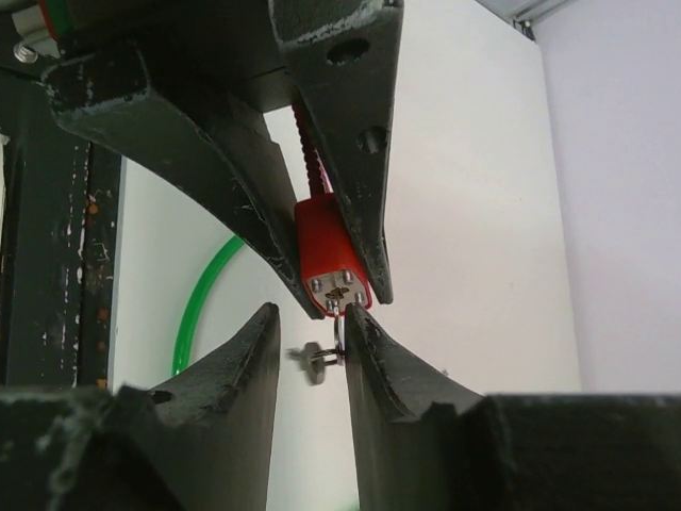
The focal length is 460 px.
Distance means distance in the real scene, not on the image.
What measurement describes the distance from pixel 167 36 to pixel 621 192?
80.2cm

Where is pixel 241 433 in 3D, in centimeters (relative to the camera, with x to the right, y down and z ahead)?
(-1.7, 3.0, 7.6)

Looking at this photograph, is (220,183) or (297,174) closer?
(220,183)

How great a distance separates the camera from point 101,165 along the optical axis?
32.9cm

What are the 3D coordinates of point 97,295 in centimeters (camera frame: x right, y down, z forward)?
(-17.2, 2.8, 31.2)

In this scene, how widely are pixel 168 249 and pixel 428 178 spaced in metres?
0.342

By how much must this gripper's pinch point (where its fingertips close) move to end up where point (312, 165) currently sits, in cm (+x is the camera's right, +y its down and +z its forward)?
(0.0, -5.0, 1.4)

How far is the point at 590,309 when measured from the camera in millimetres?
753

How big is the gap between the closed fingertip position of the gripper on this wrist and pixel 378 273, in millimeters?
26

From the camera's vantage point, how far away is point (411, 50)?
1.950 ft

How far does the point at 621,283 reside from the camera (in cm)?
72.2

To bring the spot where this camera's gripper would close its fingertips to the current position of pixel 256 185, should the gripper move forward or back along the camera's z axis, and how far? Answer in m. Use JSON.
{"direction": "back", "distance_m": 0.027}

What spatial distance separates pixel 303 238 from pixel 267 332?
40 mm

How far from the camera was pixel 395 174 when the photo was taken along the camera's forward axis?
53.5 cm

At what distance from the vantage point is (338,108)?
0.317ft

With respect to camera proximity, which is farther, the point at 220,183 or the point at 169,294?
the point at 169,294

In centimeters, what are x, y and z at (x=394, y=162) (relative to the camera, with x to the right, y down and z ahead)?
(6.1, -10.8, 53.7)

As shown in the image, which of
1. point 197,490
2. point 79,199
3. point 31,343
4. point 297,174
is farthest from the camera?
point 297,174

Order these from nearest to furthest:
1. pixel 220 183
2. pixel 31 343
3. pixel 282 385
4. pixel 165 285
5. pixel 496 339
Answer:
pixel 220 183, pixel 31 343, pixel 165 285, pixel 282 385, pixel 496 339

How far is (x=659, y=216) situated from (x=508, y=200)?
22.2 cm

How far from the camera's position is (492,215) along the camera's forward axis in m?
0.652

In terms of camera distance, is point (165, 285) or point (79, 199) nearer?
point (79, 199)

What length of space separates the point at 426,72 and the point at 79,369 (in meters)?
0.529

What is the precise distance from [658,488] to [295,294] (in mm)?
132

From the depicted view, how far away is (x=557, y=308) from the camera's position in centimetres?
72.7

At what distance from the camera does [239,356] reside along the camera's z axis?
0.317 feet

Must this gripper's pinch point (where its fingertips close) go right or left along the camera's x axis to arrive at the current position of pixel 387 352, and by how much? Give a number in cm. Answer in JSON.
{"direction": "right", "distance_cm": 2.0}
